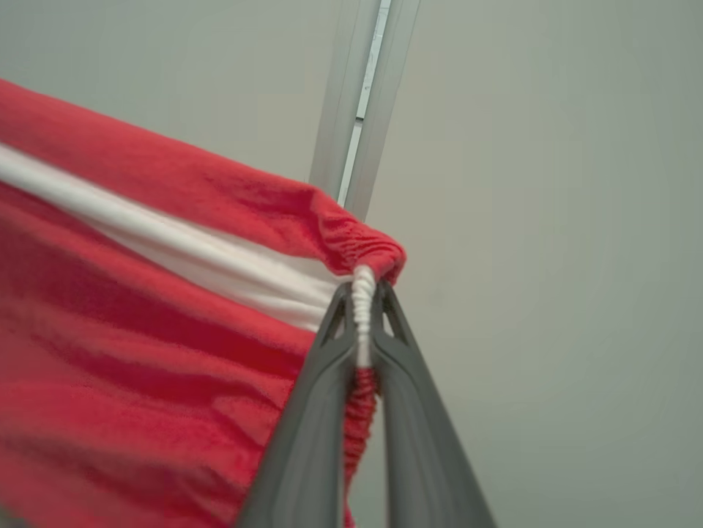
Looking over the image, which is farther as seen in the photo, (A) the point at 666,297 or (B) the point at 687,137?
(A) the point at 666,297

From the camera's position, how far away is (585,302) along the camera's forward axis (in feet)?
1.318

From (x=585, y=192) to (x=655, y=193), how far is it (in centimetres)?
6.9

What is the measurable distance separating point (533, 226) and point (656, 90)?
172mm

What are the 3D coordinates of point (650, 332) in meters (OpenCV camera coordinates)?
(0.335, 0.077, 0.396)

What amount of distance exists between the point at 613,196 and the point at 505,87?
0.524 feet

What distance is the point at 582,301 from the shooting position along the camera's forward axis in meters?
0.402

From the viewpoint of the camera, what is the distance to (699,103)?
1.112 feet

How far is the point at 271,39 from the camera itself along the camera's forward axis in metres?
0.399

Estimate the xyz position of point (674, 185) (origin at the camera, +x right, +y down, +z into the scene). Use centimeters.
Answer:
(33.1, -8.0, 35.9)

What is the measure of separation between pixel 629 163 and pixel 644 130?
0.034m

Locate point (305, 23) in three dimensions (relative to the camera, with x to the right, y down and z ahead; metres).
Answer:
(-0.050, -0.263, 0.391)

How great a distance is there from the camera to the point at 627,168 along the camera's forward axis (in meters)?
0.363

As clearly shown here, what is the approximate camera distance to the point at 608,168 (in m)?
0.367

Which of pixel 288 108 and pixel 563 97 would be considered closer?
pixel 563 97

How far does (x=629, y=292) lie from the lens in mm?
391

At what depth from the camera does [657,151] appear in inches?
13.97

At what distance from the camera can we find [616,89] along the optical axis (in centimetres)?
35.1

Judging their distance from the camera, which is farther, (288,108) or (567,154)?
(288,108)

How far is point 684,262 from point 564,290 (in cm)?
12.2

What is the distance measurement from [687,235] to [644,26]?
21.4 cm
